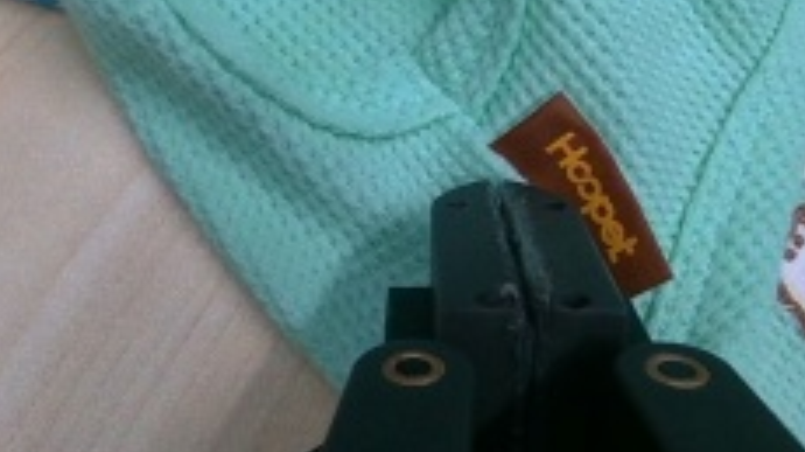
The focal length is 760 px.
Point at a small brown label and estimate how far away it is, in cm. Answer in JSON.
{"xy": [558, 152], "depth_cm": 10.2}
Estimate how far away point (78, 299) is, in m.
0.107
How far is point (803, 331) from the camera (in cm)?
12.0
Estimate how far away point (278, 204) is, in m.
0.114
